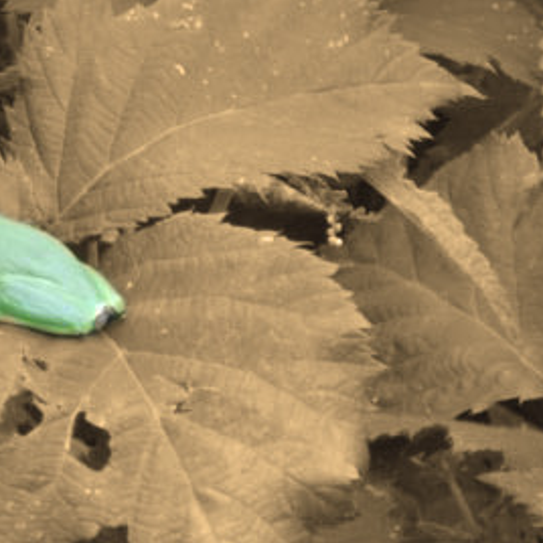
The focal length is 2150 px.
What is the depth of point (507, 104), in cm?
52.6
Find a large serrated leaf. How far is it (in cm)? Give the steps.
Location: (209, 98)
Edges: (11, 126), (448, 73)
Span in pixels = √((448 − 11)² + (126 − 73)²) = 440 px
Real span ≈ 8.4 cm
Distance = focal length × real span ÷ span in pixels = 2150 × 8.4 ÷ 440 = 41.0 cm
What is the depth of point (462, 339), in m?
0.44
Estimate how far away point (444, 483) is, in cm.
47.5
